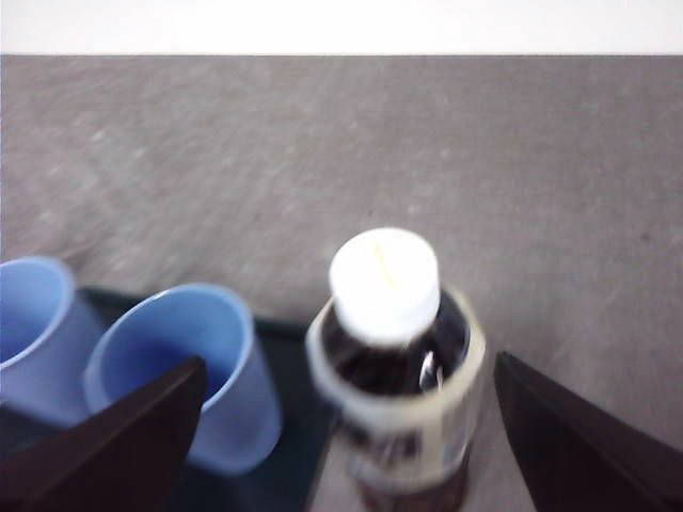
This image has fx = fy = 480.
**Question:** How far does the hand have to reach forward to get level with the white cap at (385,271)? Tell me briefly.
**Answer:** Looks like 19mm.

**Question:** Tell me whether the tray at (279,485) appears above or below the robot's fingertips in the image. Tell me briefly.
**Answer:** The tray at (279,485) appears below the robot's fingertips in the image.

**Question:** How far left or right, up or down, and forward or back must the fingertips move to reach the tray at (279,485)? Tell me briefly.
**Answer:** 44mm to the left, 165mm down and 118mm forward.

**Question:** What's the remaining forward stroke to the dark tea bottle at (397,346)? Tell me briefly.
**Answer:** About 16mm.

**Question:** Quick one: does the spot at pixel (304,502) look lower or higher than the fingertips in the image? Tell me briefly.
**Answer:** In the image, the spot at pixel (304,502) appears lower than the fingertips.

